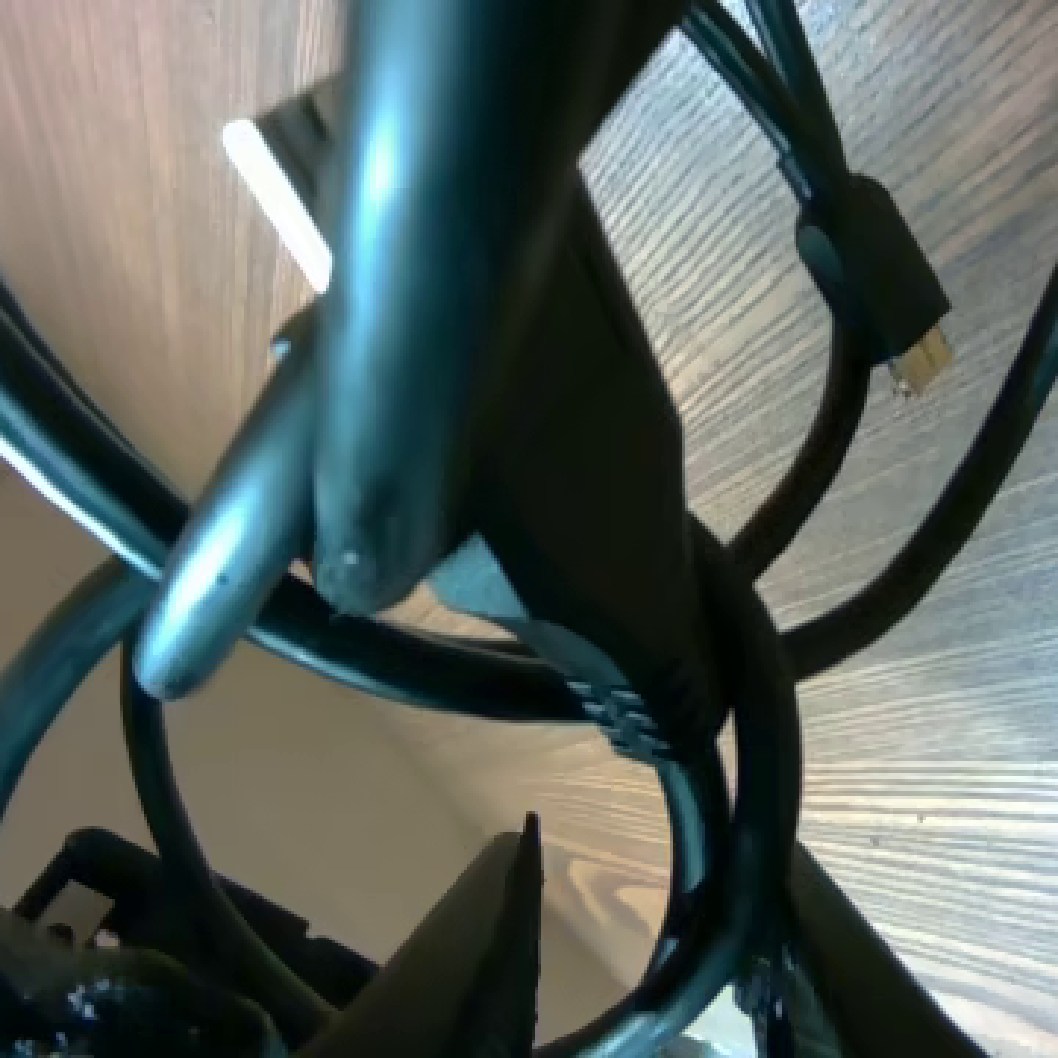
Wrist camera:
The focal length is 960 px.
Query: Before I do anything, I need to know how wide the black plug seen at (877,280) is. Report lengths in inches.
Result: 0.5 in.
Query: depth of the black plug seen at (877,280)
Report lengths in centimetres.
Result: 11.9 cm.
